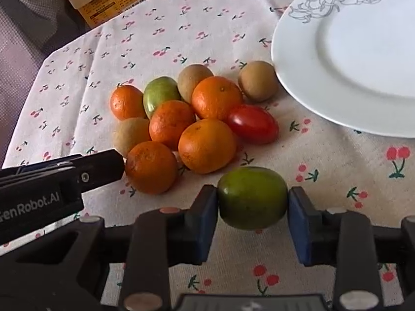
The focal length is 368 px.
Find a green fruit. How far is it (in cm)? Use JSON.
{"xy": [251, 197], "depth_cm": 13.5}
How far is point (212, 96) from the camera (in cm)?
22.3
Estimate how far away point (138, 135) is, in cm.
22.9
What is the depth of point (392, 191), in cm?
16.3
